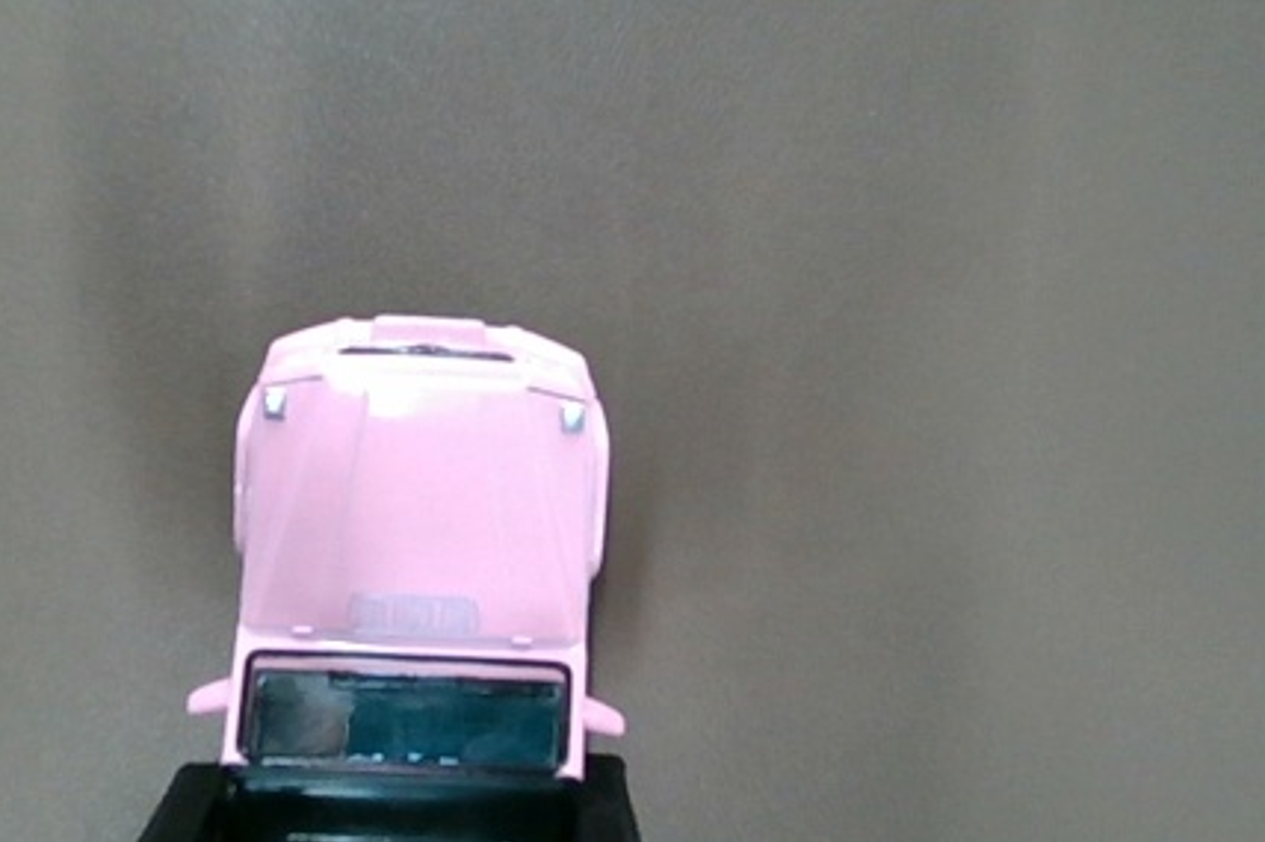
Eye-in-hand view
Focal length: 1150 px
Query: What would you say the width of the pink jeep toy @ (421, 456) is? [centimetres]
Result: 4.7 centimetres.
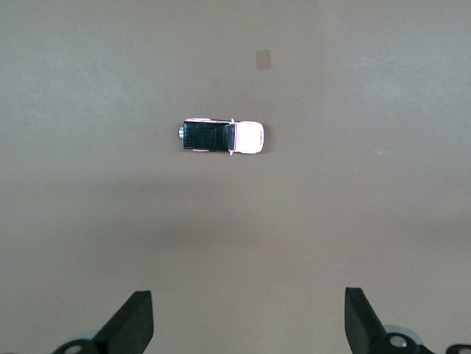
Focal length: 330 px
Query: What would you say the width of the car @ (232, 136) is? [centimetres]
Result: 4.9 centimetres.
